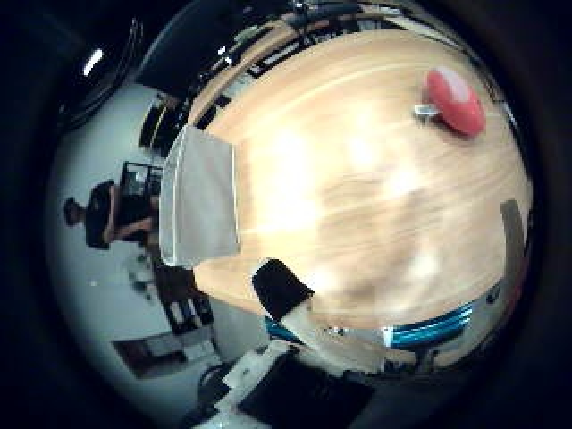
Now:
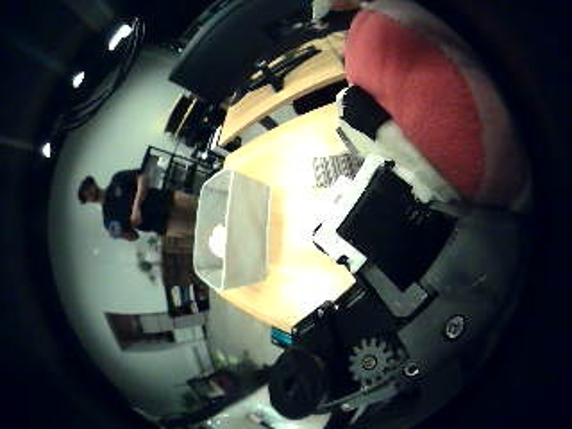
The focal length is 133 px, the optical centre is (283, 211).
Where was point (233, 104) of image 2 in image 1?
[197, 96]
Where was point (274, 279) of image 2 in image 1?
[248, 249]
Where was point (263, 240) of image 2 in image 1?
[230, 201]
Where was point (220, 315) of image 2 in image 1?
[226, 324]
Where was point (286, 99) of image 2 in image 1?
[243, 67]
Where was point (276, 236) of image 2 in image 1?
[244, 194]
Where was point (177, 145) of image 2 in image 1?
[153, 157]
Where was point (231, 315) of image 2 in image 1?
[236, 322]
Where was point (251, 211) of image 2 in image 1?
[209, 166]
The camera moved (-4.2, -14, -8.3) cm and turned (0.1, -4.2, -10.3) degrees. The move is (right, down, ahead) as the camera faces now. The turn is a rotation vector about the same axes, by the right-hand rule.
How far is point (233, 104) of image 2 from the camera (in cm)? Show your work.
Match in image 1: (197, 96)
Lens distortion: too large to triangulate
Depth by eye ~ 74.0 cm
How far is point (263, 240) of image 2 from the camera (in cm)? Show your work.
Match in image 1: (230, 201)
Lens distortion: small
With the camera's turn undone = (230, 201) rotated by (-0.1, 4.2, 10.3) degrees = (243, 193)
Parallax in y = 193 - 240 = -47 px
Pixels from centre = 193 - 211 = -18 px
Depth = (focal length * move down - pixels from centre * move ahead) / parallax = (133 * (-14) - (-18) * (-8.3)) / (-47) = (-1862 - 149.4) / (-47) = -2011.4 / (-47) = 42.8 cm
